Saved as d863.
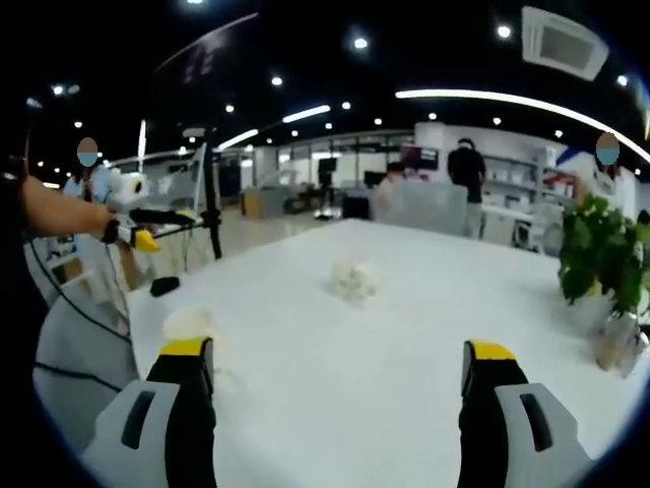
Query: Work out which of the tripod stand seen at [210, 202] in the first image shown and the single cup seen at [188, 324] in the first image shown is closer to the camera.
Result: the single cup
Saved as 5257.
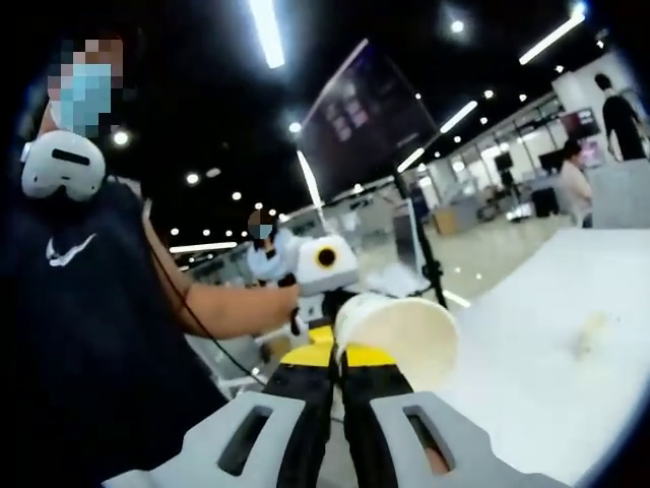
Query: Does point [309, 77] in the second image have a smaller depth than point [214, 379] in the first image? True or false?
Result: false
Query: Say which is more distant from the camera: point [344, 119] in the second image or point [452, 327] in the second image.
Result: point [344, 119] in the second image
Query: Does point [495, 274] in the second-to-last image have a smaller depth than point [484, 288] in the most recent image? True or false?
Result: true
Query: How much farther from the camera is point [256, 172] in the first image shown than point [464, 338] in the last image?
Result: 506.7 cm
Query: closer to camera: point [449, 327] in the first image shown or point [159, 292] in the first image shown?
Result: point [449, 327] in the first image shown
